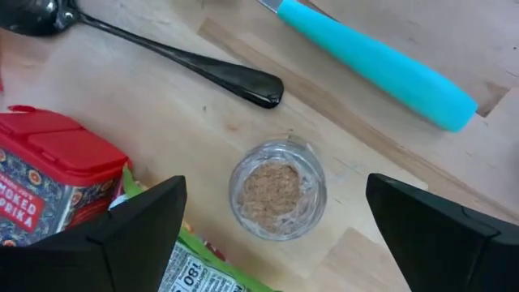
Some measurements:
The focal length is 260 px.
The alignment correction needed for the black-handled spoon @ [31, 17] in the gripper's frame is 145 mm to the left and 72 mm up.
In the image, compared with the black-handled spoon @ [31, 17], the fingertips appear lower.
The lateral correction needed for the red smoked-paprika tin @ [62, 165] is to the left.
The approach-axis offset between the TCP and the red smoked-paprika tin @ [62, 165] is 19 mm.
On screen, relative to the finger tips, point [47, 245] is lower.
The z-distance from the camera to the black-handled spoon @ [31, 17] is 155 mm.
